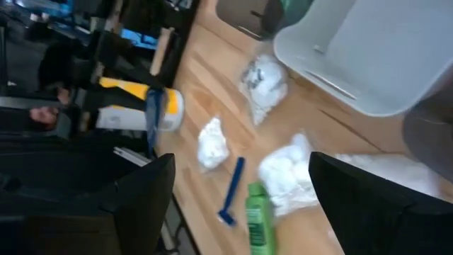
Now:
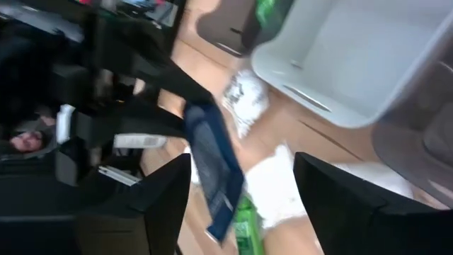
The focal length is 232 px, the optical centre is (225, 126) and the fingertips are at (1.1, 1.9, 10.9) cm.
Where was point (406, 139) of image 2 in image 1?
[438, 133]
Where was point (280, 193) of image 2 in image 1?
[296, 183]
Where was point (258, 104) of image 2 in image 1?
[276, 90]
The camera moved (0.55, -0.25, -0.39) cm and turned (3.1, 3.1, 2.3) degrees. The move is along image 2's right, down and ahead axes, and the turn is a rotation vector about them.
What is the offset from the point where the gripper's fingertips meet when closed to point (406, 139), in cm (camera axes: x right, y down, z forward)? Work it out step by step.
In image 1: (438, 133)
Lens distortion: small
With the camera's turn undone = (438, 133) rotated by (-3.1, -3.1, -2.3) degrees = (417, 137)
Shift in x = 417 − 406 = 11 px
Pixels from centre = 417 − 225 = 192 px
Depth = (focal length × move right − pixels from centre × move ahead) / shift = (232 × 0.55 − 192 × (-0.39)) / 11 = (127.6 − (-74.88)) / 11 = 202.48 / 11 = 18.4 cm
Right of the camera ≈ 14.6 cm
Down from the camera ≈ 1.1 cm
From the fingertips = (right, down, depth) − fingertips = (14.6, 1.1, 18.4) − (1.1, 1.9, 10.9) = (13.5, -0.8, 7.5) cm
Is that point where the fingertips would close? no
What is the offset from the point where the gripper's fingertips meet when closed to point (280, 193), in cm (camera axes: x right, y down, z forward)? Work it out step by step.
In image 1: (296, 183)
Lens distortion: small
With the camera's turn undone = (296, 183) rotated by (-3.1, -3.1, -2.3) degrees = (286, 193)
Shift in x = 286 − 280 = 6 px, too small to triangulate
Depth by eye ≈ 27.7 cm
Right of the camera = (x − centre x) × depth / focal length = (280 − 225) × 27.7 / 232 = 6.6 cm
Down from the camera = (y − centre y) × depth / focal length = (193 − 126) × 27.7 / 232 = 8.0 cm
From the fingertips = (right, down, depth) − fingertips = (6.6, 8.0, 27.7) − (1.1, 1.9, 10.9) = (5.5, 6.1, 16.8) cm
Is that point where the fingertips would close? no
